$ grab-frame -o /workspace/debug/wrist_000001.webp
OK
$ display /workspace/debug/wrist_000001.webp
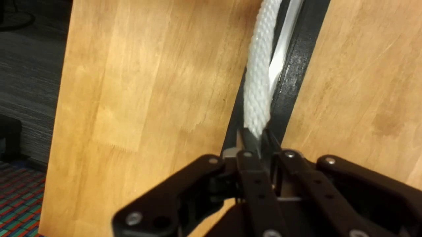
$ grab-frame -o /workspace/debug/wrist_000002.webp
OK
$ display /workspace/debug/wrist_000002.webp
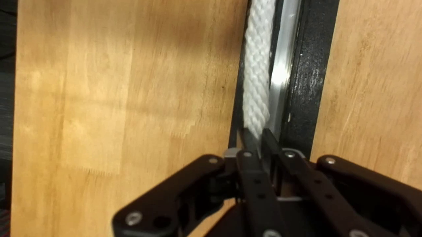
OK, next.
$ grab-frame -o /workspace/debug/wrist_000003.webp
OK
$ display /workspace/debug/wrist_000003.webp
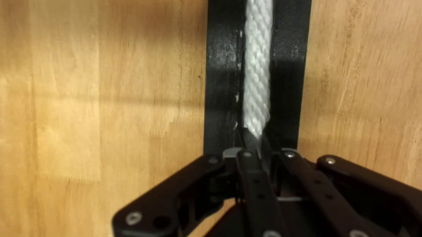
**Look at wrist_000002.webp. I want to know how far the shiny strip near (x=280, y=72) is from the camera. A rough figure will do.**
It's 190 millimeters away.

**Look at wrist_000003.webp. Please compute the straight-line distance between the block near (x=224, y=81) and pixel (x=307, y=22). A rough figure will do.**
66 millimeters or so.

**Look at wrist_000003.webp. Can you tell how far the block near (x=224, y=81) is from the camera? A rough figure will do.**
Roughly 171 millimeters from the viewpoint.

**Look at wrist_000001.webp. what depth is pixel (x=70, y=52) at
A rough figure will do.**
Looks like 362 millimeters.

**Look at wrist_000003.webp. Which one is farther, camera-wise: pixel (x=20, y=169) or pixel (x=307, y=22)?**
Farther: pixel (x=20, y=169)

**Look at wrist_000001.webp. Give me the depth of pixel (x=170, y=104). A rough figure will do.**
About 359 millimeters from the camera.

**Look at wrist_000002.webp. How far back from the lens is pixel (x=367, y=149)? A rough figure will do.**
Estimated at 243 millimeters.

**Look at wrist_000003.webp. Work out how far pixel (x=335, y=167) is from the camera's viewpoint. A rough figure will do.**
I'd estimate 115 millimeters.

